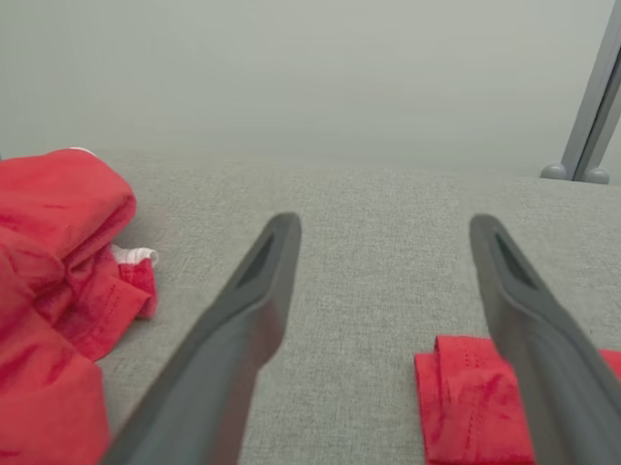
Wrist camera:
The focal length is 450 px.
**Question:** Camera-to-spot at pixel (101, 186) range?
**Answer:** It's about 28.7 cm away.

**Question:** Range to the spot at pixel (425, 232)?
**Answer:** Somewhere near 31.3 cm.

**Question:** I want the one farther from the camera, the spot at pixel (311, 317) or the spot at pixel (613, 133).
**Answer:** The spot at pixel (613, 133) is farther.

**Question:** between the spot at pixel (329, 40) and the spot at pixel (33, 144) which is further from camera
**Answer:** The spot at pixel (33, 144) is deeper.

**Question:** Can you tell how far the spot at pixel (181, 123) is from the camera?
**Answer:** Around 75.8 cm.

